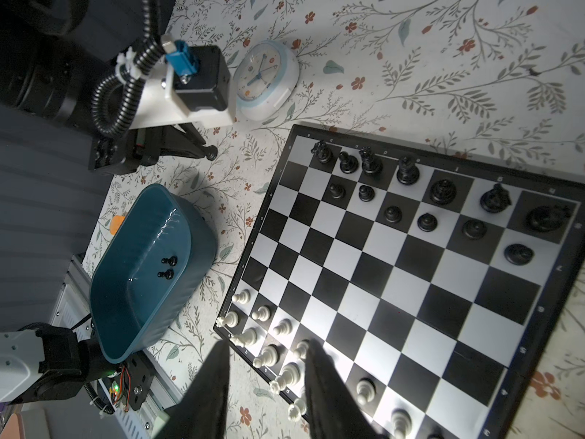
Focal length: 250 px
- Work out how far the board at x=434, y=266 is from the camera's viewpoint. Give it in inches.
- I'd say 9.3 in.
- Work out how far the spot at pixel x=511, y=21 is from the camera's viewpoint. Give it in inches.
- I'd say 10.1 in.
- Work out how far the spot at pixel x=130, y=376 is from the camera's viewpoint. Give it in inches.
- I'd say 15.6 in.
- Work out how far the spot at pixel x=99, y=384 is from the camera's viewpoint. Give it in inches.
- I'd say 17.4 in.
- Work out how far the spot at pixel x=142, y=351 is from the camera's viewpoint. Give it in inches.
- I'd say 16.1 in.
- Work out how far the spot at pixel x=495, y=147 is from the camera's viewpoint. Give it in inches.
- I'd say 9.7 in.
